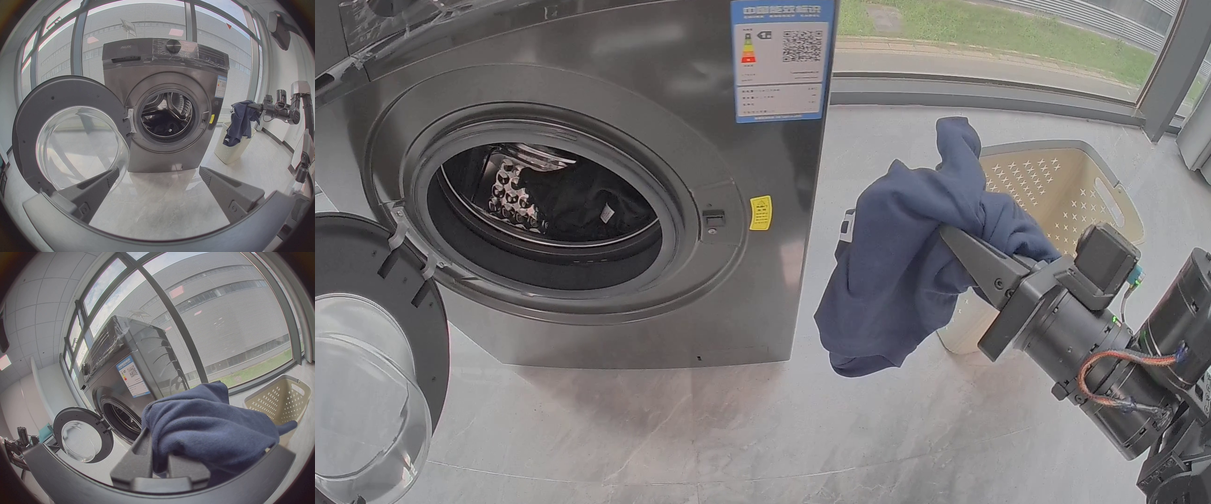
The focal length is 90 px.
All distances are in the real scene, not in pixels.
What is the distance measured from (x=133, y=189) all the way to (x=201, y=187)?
0.501 meters

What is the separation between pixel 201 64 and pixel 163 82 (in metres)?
0.186

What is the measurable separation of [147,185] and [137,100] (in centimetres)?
57.9

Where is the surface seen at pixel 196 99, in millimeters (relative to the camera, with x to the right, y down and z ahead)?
(188, -128, 378)

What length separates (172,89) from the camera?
346 millimetres

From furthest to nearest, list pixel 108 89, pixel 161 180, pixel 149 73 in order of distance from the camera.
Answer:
1. pixel 161 180
2. pixel 149 73
3. pixel 108 89

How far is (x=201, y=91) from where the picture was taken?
14.01 inches

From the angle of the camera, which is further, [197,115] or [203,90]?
[197,115]

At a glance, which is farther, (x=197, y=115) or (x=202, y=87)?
(x=197, y=115)

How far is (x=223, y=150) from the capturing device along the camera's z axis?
2.210ft

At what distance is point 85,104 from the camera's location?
0.625ft

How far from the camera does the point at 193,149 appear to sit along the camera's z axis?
521 millimetres

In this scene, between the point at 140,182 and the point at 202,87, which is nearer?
the point at 202,87

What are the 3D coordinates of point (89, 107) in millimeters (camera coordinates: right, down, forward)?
(-195, -53, 205)

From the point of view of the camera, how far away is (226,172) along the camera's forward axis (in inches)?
22.66

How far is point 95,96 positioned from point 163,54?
286 mm

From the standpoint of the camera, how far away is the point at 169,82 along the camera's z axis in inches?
13.35

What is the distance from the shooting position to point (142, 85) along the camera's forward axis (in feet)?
1.113

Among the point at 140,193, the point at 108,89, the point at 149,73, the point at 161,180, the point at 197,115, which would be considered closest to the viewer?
the point at 108,89

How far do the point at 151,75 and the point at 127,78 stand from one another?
0.100 metres

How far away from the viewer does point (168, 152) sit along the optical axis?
52.4cm

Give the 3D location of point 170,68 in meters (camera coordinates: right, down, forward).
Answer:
(0.052, -0.230, 0.300)

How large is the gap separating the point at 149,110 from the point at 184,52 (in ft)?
1.557
